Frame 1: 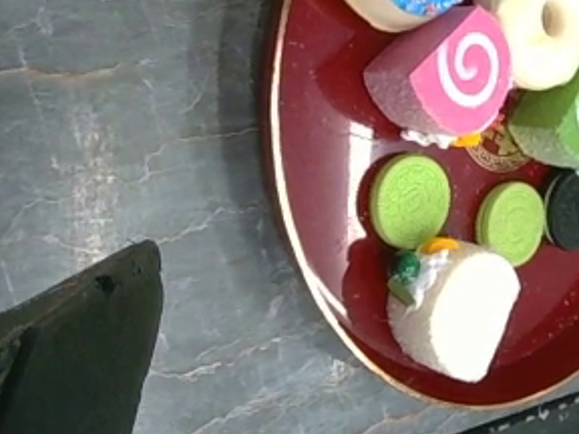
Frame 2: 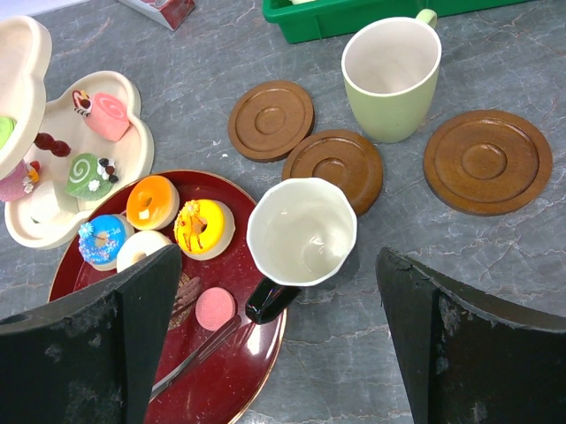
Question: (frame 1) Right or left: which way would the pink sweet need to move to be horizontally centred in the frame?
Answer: Left.

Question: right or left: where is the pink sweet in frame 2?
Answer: Left.

